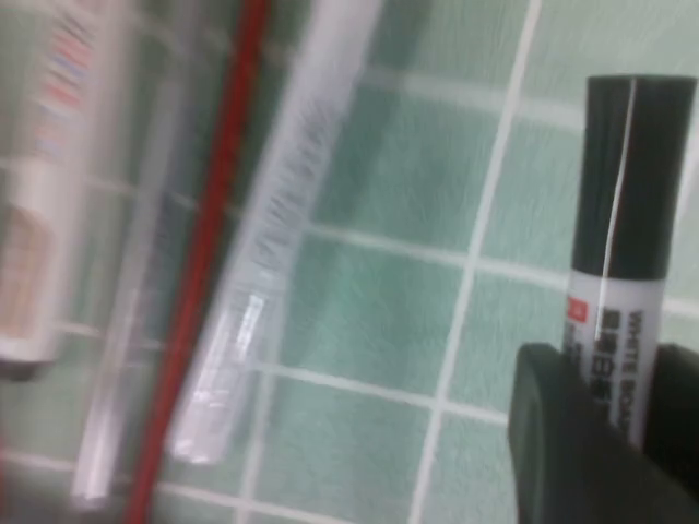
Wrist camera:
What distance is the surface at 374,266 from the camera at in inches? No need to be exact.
The surface at 374,266 appears at a camera distance of 8 in.
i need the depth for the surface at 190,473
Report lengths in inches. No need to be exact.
The surface at 190,473 has a depth from the camera of 8 in.
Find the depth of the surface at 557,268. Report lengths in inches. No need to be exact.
The surface at 557,268 appears at a camera distance of 8 in.
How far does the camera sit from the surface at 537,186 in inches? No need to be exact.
In this image, the depth of the surface at 537,186 is roughly 7 in.
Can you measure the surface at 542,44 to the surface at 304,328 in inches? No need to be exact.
Measured point to point, the surface at 542,44 and the surface at 304,328 are 4 in apart.
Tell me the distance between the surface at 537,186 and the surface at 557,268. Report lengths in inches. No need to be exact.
A string stretched from the surface at 537,186 to the surface at 557,268 would measure 1 in.
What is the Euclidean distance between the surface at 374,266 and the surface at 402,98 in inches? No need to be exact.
Measured point to point, the surface at 374,266 and the surface at 402,98 are 2 in apart.
